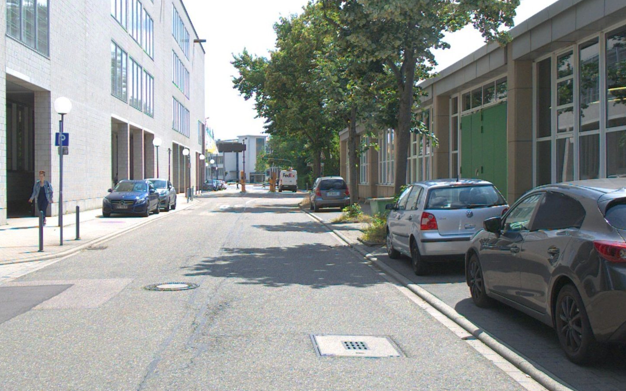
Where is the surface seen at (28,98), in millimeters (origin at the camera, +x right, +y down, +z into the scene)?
(-12092, -3910, 29637)

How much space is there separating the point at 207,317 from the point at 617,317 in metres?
4.24

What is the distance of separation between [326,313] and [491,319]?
186 centimetres

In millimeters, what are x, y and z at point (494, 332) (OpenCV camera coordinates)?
(1813, 1304, 7194)

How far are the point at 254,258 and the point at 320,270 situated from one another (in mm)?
2157

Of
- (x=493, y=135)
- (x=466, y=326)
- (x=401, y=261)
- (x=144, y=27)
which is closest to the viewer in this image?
(x=466, y=326)

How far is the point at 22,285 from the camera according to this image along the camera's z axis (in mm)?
10765

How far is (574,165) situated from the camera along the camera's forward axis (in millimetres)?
15285

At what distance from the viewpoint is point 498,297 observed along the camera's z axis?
8.26 meters

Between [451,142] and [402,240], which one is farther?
[451,142]

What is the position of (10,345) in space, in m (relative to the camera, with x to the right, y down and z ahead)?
(-2.88, 1.36, 6.68)

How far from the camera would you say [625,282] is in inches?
213

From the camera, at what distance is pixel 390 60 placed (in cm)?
1750

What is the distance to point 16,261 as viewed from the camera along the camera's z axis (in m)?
13.6

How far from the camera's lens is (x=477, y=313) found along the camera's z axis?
823 centimetres

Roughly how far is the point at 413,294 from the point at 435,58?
7616mm

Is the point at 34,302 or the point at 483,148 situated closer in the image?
the point at 34,302

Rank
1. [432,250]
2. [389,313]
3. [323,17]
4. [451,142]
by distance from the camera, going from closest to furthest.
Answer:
[389,313] < [432,250] < [323,17] < [451,142]

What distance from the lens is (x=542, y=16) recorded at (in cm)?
1559

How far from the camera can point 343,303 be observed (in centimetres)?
908

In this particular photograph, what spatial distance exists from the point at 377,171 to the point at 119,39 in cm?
1679

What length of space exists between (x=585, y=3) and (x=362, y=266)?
6414mm

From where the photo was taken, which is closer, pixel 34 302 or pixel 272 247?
pixel 34 302
